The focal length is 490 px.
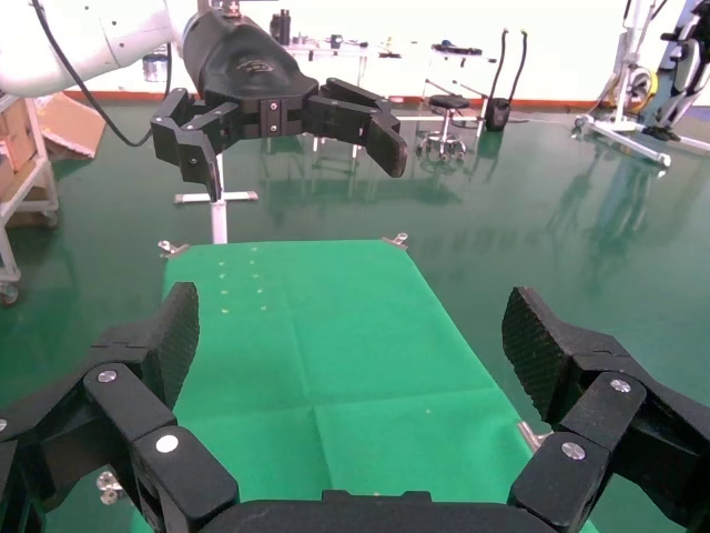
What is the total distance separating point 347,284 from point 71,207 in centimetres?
197.0

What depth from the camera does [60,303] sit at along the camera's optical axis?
5.657ft

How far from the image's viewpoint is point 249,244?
1.192m

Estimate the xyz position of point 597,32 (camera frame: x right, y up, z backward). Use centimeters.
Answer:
(217.3, 210.3, -449.6)

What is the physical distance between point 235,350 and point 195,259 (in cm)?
34.4

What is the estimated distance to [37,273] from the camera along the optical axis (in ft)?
6.121

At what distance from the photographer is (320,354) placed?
0.881 metres

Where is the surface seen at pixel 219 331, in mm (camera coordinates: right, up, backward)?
(-263, -126, -919)

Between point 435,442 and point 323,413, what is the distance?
0.177 m

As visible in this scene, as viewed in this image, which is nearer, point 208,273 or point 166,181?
point 208,273

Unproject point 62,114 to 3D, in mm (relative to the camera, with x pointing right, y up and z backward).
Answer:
(-1807, 937, -2868)

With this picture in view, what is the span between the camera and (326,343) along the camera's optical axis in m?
0.909

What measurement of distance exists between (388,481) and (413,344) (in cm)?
29.5

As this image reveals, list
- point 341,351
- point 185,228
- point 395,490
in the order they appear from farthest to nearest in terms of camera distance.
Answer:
point 185,228 > point 341,351 > point 395,490

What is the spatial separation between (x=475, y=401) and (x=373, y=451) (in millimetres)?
200

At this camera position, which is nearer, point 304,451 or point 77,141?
point 304,451

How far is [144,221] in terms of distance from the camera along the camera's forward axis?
228.4 centimetres

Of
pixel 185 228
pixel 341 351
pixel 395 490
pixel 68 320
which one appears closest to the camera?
pixel 395 490

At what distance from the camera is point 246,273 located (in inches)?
42.81

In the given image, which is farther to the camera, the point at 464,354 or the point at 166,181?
the point at 166,181

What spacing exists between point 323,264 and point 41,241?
163.0 centimetres

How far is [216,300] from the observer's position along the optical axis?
100.0cm

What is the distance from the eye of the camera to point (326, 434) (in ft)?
2.403
